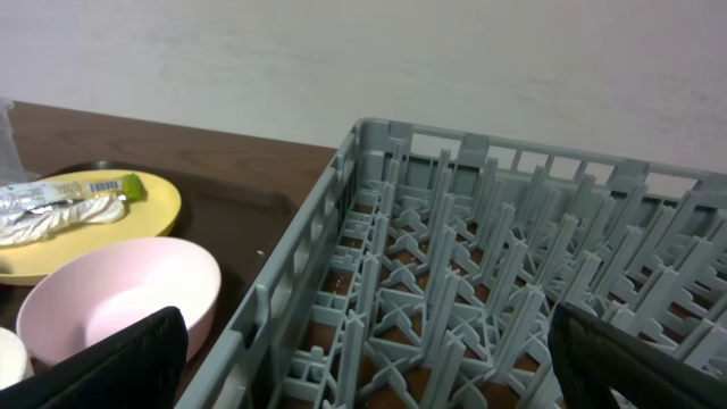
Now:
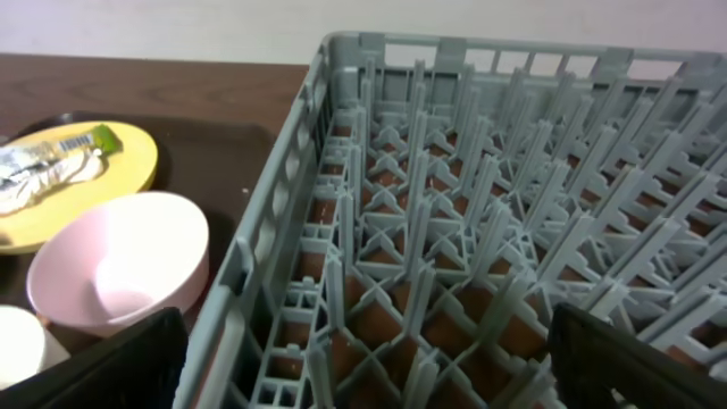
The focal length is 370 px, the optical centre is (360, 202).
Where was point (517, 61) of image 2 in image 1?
[537, 162]
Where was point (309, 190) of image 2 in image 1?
[327, 258]
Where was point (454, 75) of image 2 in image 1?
[476, 169]
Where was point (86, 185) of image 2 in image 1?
[104, 227]
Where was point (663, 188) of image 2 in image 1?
[695, 300]
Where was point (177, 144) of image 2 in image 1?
[200, 202]
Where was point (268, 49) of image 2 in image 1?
[300, 130]
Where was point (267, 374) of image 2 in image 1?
out of view
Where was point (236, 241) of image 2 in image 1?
[255, 288]
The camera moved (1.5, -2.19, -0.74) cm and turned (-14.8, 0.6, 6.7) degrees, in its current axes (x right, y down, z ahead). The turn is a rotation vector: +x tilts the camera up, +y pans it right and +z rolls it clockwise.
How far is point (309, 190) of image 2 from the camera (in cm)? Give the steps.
Match in image 1: (327, 258)
Lens distortion: small
Corrected for the turn = (327, 258) rotated by (14.8, -0.6, -6.7) degrees = (324, 166)
Parallax in y = 166 - 190 = -24 px
Pixels from centre = 166 - 202 = -36 px
Depth = (focal length * move down - pixels from centre * move ahead) / parallax = (370 * (-2.19) - (-36) * (-0.74)) / (-24) = (-810.3 - 26.64) / (-24) = -836.94 / (-24) = 34.9 cm
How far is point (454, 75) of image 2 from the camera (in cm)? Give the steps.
Match in image 1: (476, 169)
Lens distortion: small
Corrected for the turn = (476, 169) rotated by (14.8, -0.6, -6.7) degrees = (468, 54)
Parallax in y = 54 - 75 = -21 px
Pixels from centre = 54 - 202 = -148 px
Depth = (focal length * move down - pixels from centre * move ahead) / parallax = (370 * (-2.19) - (-148) * (-0.74)) / (-21) = (-810.3 - 109.52) / (-21) = -919.82 / (-21) = 43.8 cm
